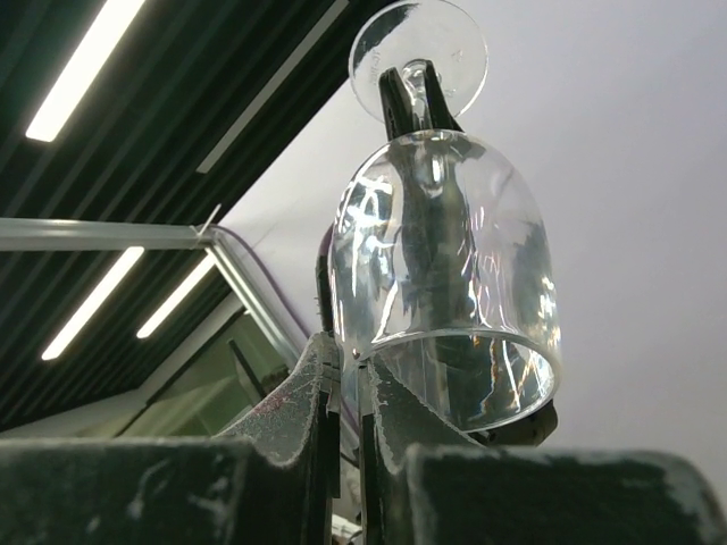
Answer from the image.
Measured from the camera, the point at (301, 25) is 88.9 inches away.
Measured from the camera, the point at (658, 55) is 25.5 inches away.
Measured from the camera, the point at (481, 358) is 6.1 inches away.
